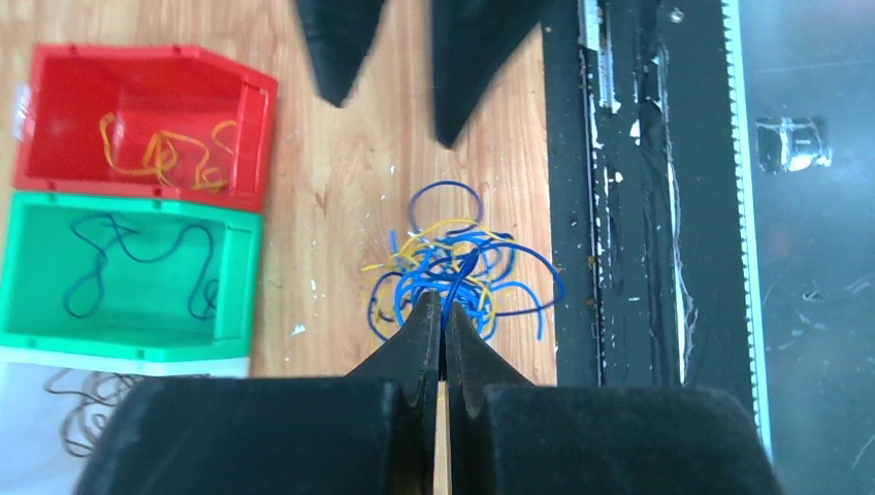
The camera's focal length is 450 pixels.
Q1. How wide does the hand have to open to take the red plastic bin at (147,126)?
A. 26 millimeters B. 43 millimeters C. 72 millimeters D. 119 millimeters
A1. D

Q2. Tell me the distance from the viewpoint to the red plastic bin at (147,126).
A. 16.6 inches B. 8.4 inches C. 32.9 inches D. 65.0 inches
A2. A

